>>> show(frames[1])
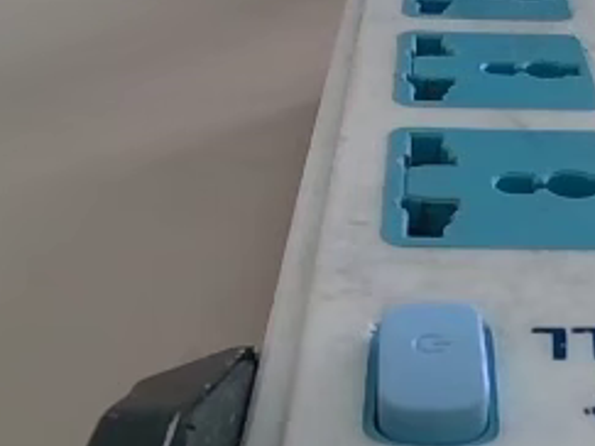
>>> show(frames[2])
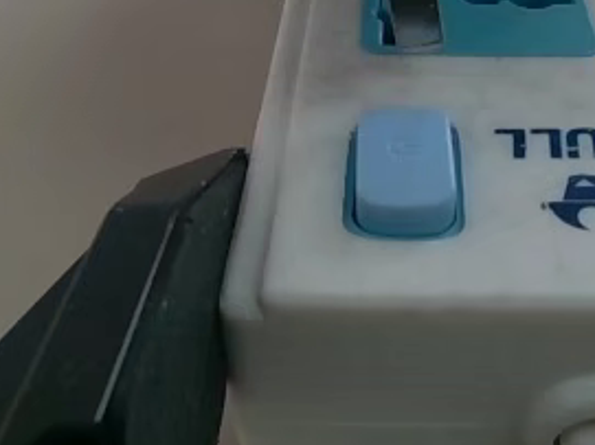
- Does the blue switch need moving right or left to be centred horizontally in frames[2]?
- Left.
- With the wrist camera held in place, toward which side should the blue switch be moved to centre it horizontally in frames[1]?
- Left.
